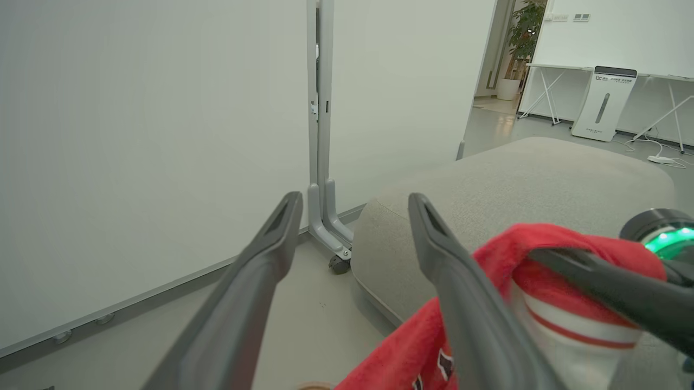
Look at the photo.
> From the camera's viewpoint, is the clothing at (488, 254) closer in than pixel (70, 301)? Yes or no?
yes
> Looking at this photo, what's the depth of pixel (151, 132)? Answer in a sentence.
It's about 53.1 cm away.
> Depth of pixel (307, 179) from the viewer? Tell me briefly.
Somewhere near 84.4 cm.
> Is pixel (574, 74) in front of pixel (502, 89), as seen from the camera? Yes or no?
yes
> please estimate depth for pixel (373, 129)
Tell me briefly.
About 96.2 cm from the camera.
